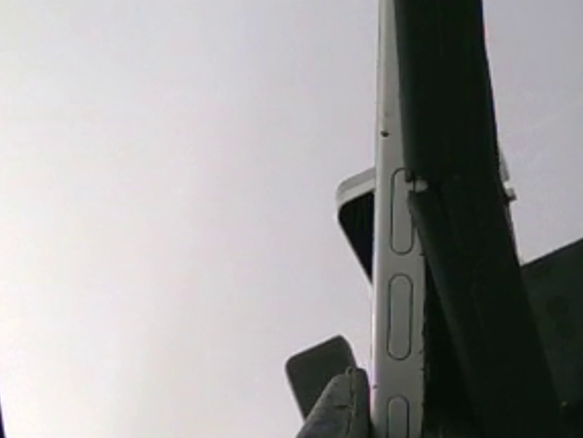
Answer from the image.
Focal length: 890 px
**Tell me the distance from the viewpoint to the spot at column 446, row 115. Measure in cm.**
11.5

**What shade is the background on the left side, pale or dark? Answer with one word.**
Pale

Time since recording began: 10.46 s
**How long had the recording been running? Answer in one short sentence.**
The recording had been running for 10.46 s.

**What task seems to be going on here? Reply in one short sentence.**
The gripper seems to be handling or reaching for a thin, light-edged object up close, though the exact task isn't clear.

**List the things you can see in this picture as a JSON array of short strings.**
["light-coloured edge with rounded slot shapes", "long dark strip", "dark piece with rounded corners and a light edge", "small dark rounded piece", "grey rounded tip", "dark flat piece at the right edge", "plain pale background"]

